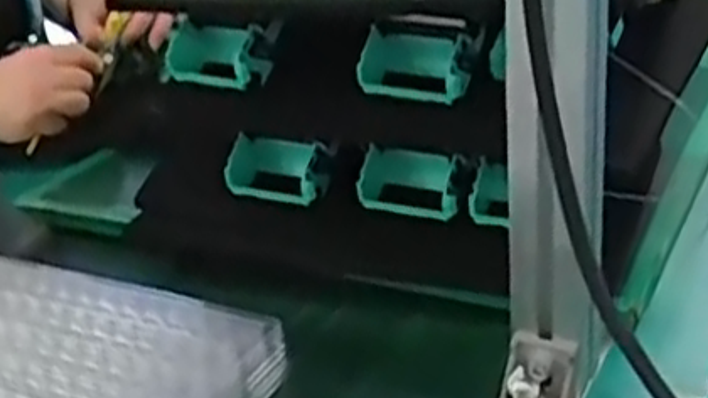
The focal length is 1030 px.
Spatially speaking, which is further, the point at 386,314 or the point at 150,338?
the point at 386,314

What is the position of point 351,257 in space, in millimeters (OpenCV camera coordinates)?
(-2, 40, 701)

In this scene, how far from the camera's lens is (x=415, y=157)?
0.699m

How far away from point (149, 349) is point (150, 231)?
200 millimetres

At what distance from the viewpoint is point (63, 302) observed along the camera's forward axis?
630 millimetres

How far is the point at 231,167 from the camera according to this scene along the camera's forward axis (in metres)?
0.739

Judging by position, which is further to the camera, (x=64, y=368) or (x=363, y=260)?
(x=363, y=260)

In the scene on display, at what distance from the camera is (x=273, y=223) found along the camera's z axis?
0.731 m

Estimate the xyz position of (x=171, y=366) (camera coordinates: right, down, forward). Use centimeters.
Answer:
(-10.0, 9.2, 56.5)

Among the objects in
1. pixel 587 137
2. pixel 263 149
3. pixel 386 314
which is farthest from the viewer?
pixel 263 149

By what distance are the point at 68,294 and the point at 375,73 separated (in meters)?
0.239

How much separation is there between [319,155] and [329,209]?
3.8 cm

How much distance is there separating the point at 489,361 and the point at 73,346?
23.9cm

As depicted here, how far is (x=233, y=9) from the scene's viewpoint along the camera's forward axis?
0.698 m

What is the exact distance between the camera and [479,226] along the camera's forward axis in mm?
657

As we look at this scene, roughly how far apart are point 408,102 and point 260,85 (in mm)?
120

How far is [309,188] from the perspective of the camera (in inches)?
27.55

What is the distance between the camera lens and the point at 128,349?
0.585 m

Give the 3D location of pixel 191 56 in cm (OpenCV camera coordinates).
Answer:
(-11.7, -10.2, 74.4)

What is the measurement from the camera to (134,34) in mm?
1029

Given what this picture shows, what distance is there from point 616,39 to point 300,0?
20.5 centimetres

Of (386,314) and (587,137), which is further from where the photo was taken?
(386,314)

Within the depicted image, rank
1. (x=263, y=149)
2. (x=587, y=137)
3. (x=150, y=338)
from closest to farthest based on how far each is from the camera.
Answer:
(x=587, y=137), (x=150, y=338), (x=263, y=149)
